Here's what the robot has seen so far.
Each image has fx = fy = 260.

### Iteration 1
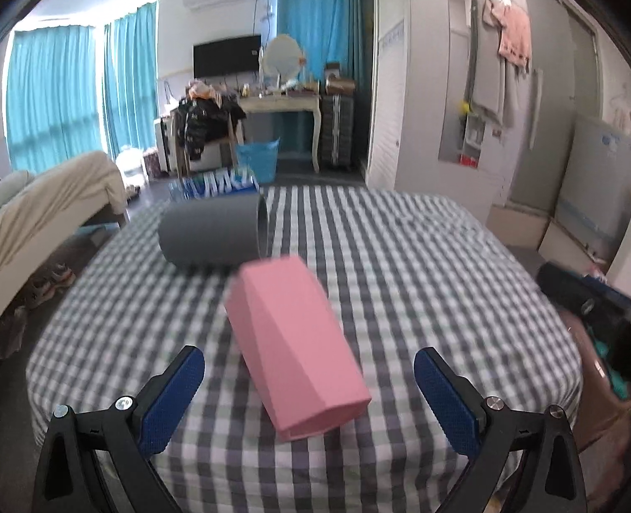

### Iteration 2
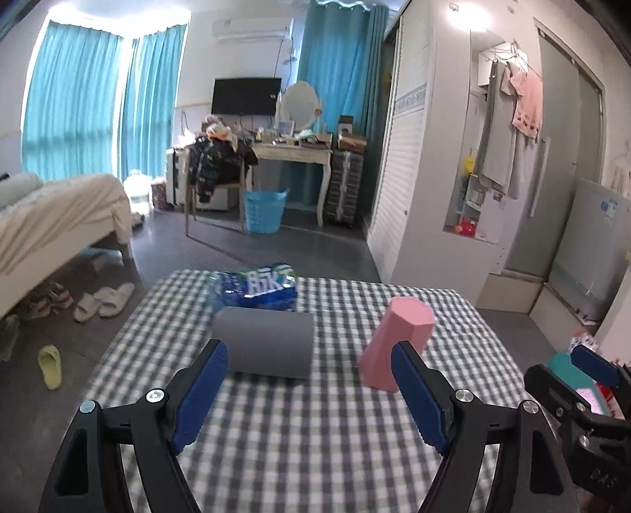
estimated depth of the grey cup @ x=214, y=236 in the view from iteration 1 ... 22 cm.
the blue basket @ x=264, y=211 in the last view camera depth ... 199 cm.
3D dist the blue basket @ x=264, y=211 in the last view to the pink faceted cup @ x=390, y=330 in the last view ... 186 cm.
